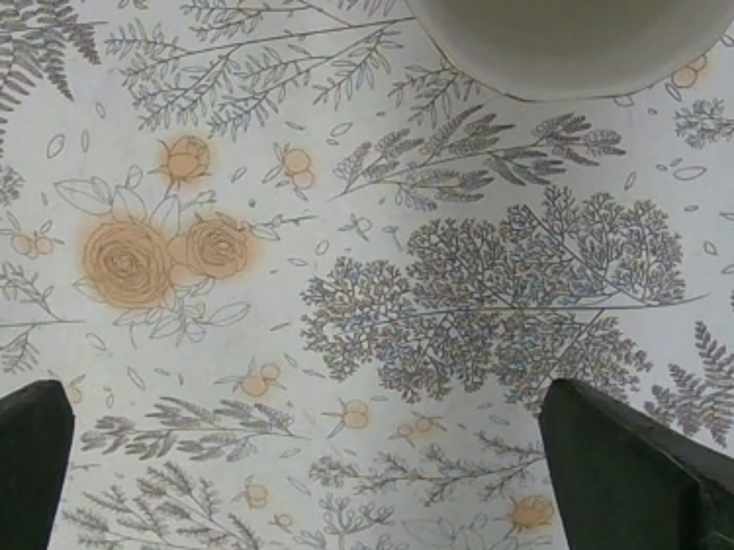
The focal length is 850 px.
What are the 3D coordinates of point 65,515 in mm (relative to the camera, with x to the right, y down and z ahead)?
(-155, 124, 422)

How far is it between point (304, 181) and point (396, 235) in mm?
43

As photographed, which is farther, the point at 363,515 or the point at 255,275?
the point at 363,515

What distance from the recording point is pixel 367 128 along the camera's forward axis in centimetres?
32.5

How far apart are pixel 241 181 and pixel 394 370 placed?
0.343ft

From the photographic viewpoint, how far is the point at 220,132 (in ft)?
1.085

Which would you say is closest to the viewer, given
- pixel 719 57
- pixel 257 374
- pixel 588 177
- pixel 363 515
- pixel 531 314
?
pixel 719 57

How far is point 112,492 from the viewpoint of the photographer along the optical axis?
41.2 cm

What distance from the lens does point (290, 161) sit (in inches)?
13.12

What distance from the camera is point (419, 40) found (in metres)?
0.310

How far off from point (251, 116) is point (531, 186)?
0.364 feet

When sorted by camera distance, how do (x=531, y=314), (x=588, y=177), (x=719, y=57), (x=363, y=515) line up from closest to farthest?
(x=719, y=57) < (x=588, y=177) < (x=531, y=314) < (x=363, y=515)

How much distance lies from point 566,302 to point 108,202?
19.2 centimetres

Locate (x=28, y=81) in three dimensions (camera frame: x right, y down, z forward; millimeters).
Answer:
(-135, -77, 329)

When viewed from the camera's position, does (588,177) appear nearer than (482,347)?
Yes

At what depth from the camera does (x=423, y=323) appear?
0.357m

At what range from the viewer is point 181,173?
33.9cm

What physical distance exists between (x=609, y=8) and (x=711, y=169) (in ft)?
0.424

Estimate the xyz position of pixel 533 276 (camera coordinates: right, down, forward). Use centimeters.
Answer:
(6.6, 0.1, 34.4)

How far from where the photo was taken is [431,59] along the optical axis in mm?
313

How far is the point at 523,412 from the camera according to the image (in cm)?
37.0

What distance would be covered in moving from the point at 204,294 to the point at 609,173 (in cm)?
17.1

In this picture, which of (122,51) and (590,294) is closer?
(122,51)
